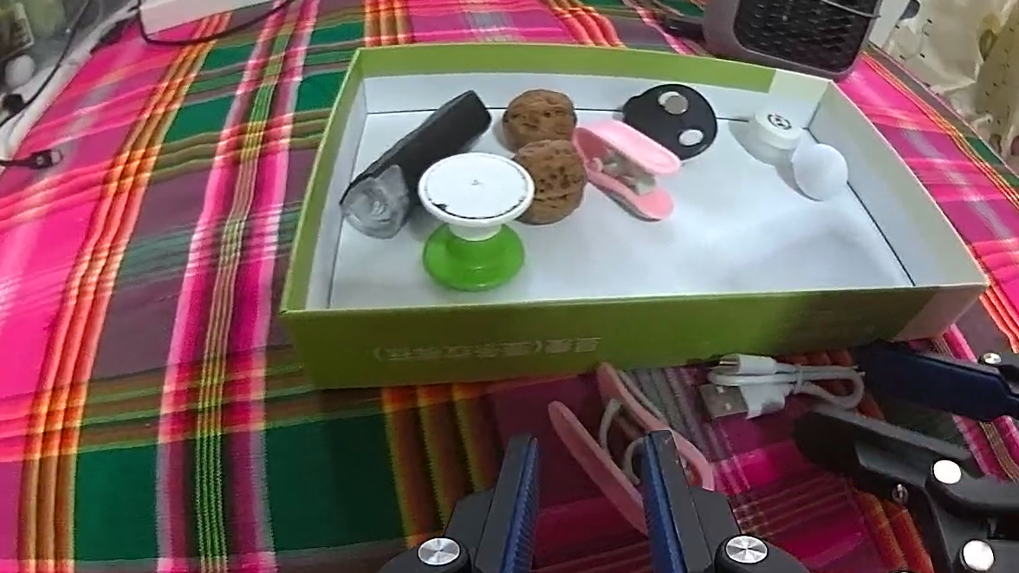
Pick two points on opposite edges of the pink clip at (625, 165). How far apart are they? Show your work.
Real size ~ 2.7 cm
Edge pixels: (607, 194), (645, 136)
Size in pixels = sqrt((645 - 607)**2 + (194 - 136)**2) = 69 px
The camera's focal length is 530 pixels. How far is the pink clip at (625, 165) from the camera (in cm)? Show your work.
Distance = focal length * real size / size in pixels = 530 * 2.7 / 69 = 20.7 cm
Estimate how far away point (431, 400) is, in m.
0.145
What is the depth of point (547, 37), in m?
0.298
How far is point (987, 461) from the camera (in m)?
0.161
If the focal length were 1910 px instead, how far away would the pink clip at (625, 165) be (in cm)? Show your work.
Distance = focal length * real size / size in pixels = 1910 * 2.7 / 69 = 74.7 cm
